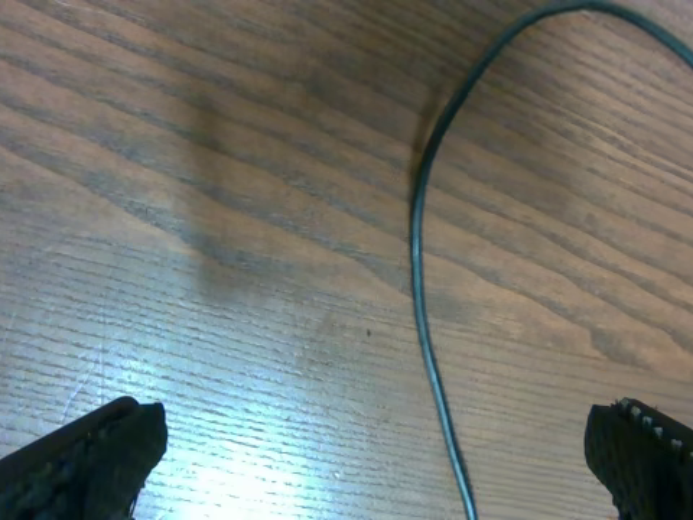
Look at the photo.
depth of the spot at pixel (x=264, y=280):
18 cm
camera range to the spot at pixel (x=588, y=67):
19 cm
camera depth of the spot at pixel (x=497, y=328):
19 cm
the spot at pixel (x=439, y=109) distance from viewpoint:
18 cm
the spot at pixel (x=120, y=369) observed depth:
17 cm
the spot at pixel (x=243, y=96) depth estimate:
17 cm
